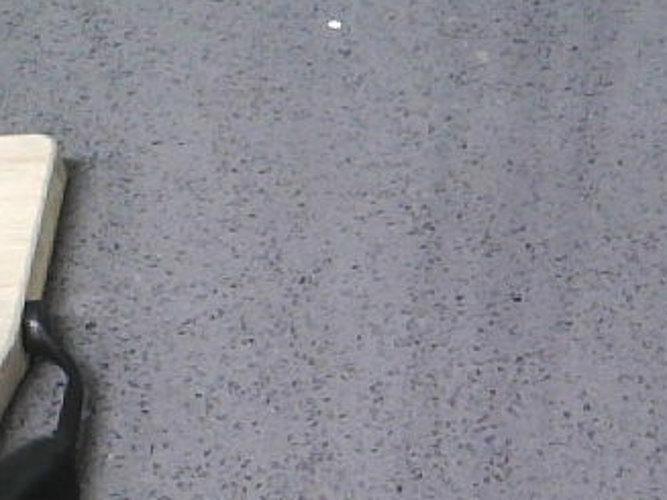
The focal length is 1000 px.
Is the point at (627, 417) at a shallower depth than the point at (302, 243)?
Answer:
Yes
what is distance of the point at (610, 360) to the camera
Answer:
Roughly 329 mm
How far away from the viewer does the point at (239, 411) sit?
Answer:
Roughly 325 mm
how far apart the point at (290, 319) and the point at (627, 417)
Answer:
Roughly 118 mm
So how far away from us is the point at (627, 401) in this picture?
Answer:
Roughly 317 mm
Straight-line distance, the point at (25, 421) to the point at (239, 411)?
Answer:
Roughly 67 mm
Straight-line distance, the point at (302, 243) to the point at (610, 360)?
Answer:
Roughly 120 mm
